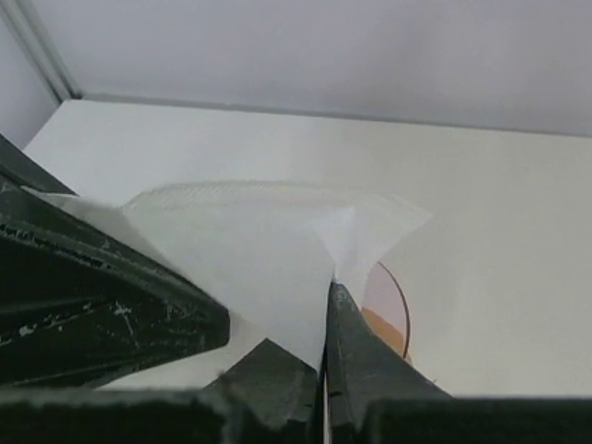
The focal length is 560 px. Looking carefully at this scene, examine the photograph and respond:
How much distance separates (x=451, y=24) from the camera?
0.582 m

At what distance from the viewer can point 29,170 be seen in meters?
0.129

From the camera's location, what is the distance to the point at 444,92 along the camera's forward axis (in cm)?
65.0

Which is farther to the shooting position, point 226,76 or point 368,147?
point 226,76

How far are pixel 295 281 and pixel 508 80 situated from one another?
1.812 ft

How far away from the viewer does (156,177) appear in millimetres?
693

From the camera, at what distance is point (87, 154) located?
74.6 cm

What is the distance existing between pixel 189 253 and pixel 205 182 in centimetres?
54.4

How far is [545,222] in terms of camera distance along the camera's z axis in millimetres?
549

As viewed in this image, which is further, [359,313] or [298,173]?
[298,173]

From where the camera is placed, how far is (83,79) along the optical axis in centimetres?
84.6

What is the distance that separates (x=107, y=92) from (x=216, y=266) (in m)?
0.785

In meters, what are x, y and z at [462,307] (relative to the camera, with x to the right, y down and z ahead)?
(0.153, 0.079, 0.504)

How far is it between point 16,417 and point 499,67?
2.102 feet

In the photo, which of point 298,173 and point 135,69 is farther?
point 135,69

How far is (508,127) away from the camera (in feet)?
2.165

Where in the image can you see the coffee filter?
[243, 244]

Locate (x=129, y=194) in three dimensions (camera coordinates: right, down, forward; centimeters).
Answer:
(-19.8, -3.2, 68.1)
